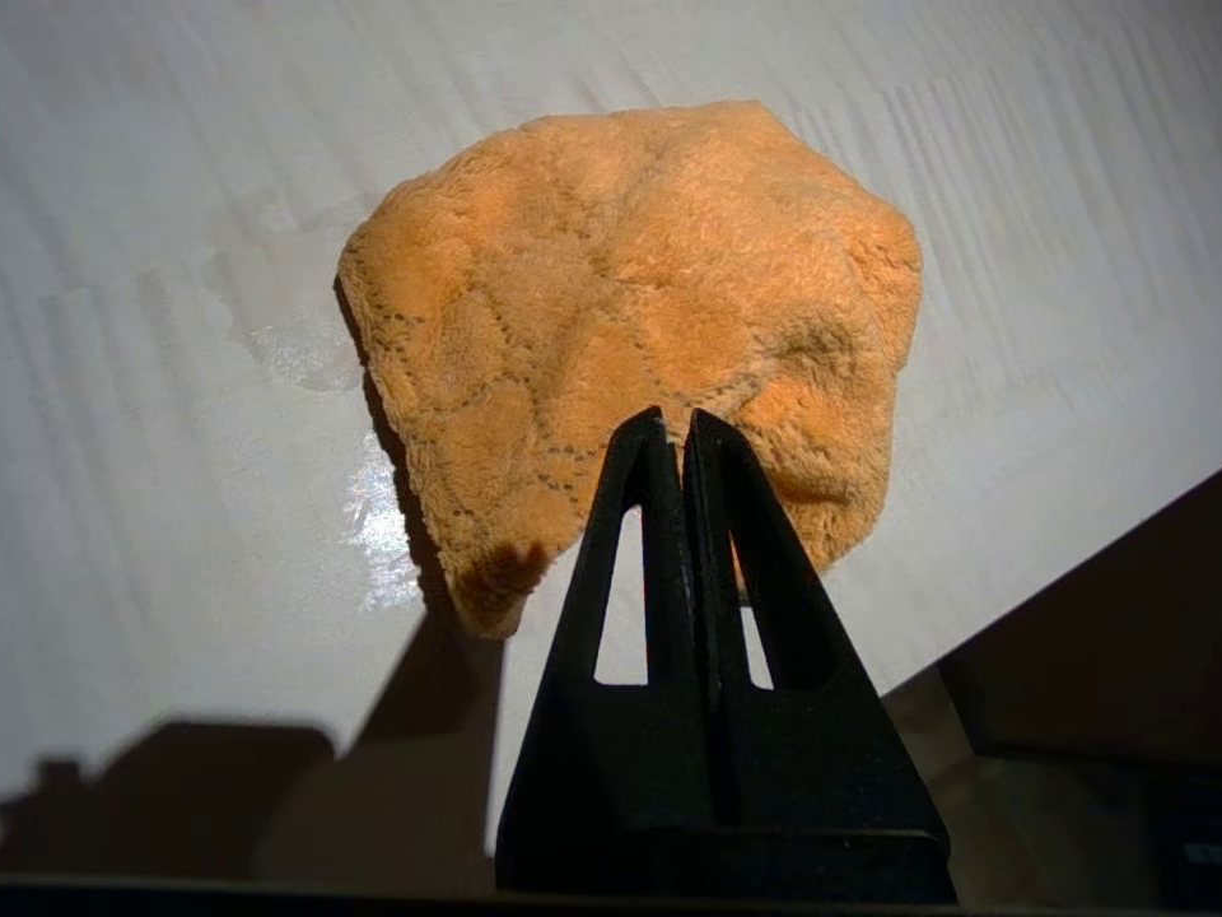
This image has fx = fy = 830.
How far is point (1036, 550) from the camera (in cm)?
30.9
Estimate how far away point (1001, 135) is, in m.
0.353
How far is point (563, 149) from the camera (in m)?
0.225
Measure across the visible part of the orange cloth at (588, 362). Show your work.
True span ≈ 15.4 cm
Edges: (384, 407), (919, 291)
Span in pixels = √((919 − 384)² + (407 − 291)²) = 547 px
